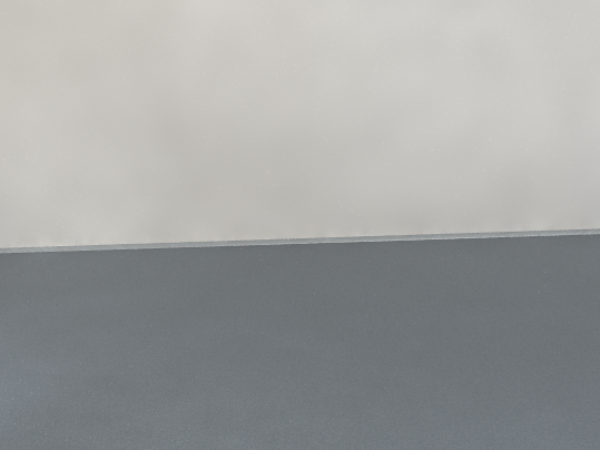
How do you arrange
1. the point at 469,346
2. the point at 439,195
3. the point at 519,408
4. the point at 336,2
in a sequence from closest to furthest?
the point at 519,408, the point at 469,346, the point at 336,2, the point at 439,195

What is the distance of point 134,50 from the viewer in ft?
22.0

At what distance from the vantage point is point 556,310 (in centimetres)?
600

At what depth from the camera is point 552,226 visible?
23.8 feet

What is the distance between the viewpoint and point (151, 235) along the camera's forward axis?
23.4 ft

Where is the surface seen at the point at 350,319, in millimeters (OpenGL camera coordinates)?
(295, -561, -5911)

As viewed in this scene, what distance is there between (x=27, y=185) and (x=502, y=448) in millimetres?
3976

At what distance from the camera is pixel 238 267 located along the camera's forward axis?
22.1ft

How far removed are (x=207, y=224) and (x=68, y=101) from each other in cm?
131

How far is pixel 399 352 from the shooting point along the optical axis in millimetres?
5484

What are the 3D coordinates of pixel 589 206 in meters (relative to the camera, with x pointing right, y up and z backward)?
(2.03, 0.13, -7.21)

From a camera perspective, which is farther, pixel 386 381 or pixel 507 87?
pixel 507 87

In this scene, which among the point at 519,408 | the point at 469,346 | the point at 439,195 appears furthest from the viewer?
the point at 439,195

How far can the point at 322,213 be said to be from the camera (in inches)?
281

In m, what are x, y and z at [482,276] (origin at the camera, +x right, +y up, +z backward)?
(1.17, -0.34, -6.52)

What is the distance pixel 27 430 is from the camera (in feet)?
15.4

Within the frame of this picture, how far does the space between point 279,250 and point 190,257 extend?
64 centimetres

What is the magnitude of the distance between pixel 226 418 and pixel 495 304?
2.05 m

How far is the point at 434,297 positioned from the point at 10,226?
10.2 feet

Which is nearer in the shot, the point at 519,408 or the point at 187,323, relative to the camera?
the point at 519,408

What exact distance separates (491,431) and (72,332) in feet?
8.25

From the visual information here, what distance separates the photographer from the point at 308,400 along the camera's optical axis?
4.98 m
